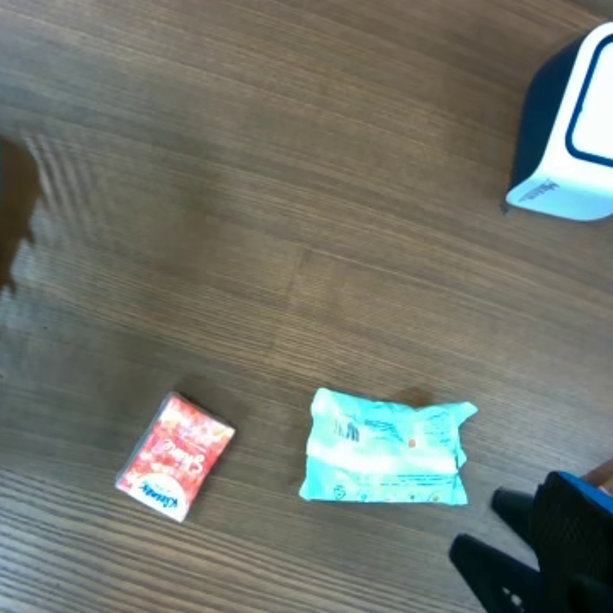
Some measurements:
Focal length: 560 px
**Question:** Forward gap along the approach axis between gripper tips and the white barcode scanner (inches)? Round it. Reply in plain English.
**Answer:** 13 inches forward.

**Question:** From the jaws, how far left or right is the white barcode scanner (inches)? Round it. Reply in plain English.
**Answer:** About 10 inches to the right, I think.

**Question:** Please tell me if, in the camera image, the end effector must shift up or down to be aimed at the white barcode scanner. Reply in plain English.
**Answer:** Up in the wrist-cam view.

